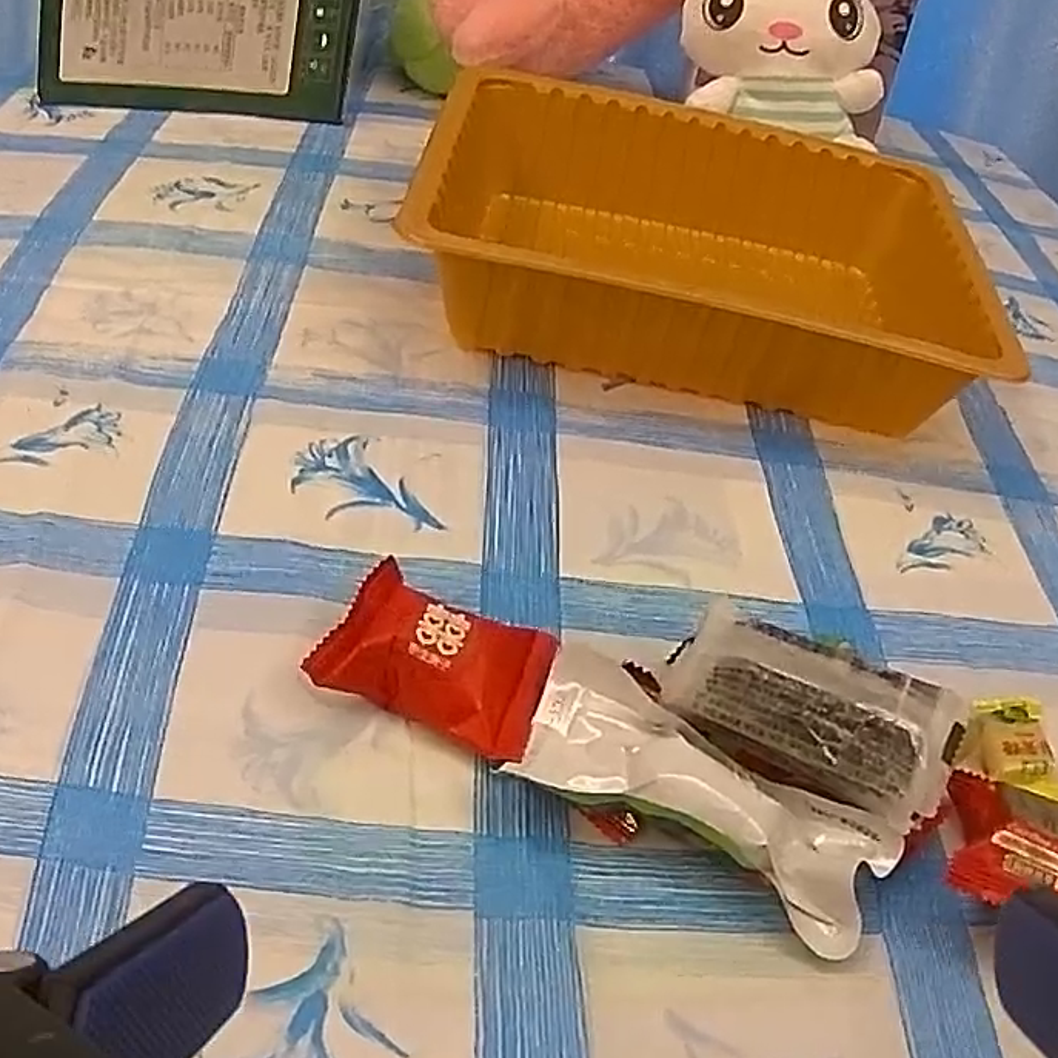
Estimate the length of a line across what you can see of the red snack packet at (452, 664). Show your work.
Actual size ≈ 6.3 cm
Opposite edges: (346, 618), (537, 702)
Size in pixels = sqrt((537 - 346)^2 + (702 - 618)^2) = 209 px
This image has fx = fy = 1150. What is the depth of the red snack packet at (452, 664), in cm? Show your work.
Depth = focal length * actual size / size in pixels = 1150 * 6.3 / 209 = 34.7 cm
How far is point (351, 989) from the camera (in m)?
0.279
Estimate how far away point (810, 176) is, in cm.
60.9
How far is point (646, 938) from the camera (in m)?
0.309
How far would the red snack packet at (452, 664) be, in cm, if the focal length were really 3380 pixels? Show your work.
Depth = focal length * actual size / size in pixels = 3380 * 6.3 / 209 = 101.9 cm
